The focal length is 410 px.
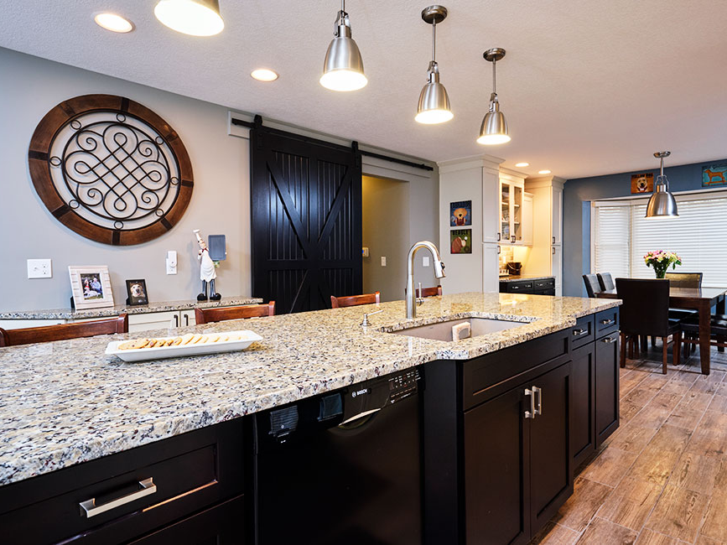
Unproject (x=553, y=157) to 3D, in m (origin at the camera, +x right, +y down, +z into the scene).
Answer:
(2.42, -1.47, 5.21)

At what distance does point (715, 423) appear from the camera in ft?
9.58

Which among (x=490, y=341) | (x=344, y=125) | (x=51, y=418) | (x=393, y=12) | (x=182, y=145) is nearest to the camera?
(x=51, y=418)

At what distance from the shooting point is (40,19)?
217cm

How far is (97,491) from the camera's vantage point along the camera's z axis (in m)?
0.68

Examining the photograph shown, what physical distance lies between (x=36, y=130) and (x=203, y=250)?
1242mm

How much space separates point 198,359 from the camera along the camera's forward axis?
3.84 ft

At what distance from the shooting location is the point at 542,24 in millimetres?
2233

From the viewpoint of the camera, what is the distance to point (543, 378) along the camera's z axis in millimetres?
1709

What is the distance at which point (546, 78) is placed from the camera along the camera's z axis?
114 inches

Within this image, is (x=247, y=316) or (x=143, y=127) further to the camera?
(x=143, y=127)

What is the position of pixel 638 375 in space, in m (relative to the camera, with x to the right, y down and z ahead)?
(2.79, 1.04, 4.13)

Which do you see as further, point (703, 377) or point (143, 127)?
point (703, 377)

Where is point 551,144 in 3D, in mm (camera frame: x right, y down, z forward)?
(2122, -1444, 4612)

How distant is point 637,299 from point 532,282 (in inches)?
68.6

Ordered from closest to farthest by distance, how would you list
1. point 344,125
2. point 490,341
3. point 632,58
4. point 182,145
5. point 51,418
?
point 51,418, point 490,341, point 632,58, point 182,145, point 344,125

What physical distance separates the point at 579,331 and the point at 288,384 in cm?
170

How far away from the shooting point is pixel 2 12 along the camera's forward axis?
2106 millimetres

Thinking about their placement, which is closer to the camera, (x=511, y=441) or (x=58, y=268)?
(x=511, y=441)

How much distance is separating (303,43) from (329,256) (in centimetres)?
219

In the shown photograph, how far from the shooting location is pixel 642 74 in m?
2.82

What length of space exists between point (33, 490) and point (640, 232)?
758 centimetres

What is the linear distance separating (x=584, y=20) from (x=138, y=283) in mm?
3220
